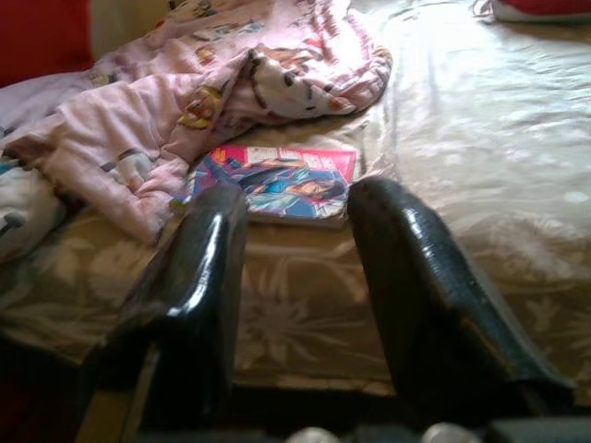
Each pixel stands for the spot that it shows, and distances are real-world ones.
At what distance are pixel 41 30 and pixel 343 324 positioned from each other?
846 millimetres

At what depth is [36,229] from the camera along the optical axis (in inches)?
17.22

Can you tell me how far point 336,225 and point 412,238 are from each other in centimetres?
33.5

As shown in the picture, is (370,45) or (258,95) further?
(370,45)

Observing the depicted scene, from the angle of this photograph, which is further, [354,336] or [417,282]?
[354,336]

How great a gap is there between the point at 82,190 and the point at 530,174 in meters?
0.53

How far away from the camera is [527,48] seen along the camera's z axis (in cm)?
75.9

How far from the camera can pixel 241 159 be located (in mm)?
515

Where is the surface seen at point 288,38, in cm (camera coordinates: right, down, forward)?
(-2.2, -45.8, 93.7)

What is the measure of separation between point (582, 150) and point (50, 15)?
0.98 meters

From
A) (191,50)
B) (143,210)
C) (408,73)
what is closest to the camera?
(143,210)

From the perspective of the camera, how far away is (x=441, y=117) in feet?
1.87

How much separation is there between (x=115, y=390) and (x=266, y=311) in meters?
0.37

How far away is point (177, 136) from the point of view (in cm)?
52.0

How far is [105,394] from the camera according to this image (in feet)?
0.20

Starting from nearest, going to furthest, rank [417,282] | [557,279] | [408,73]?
[417,282]
[557,279]
[408,73]

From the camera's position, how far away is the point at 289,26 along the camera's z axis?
102.4 centimetres

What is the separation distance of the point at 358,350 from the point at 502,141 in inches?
13.43

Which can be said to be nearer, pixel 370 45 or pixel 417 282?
pixel 417 282

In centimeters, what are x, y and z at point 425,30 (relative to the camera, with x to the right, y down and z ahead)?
(31.6, -46.4, 91.0)

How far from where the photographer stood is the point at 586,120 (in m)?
0.52

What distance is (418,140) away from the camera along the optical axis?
525mm

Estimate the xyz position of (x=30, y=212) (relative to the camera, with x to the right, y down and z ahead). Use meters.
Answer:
(-0.314, -0.008, 0.433)
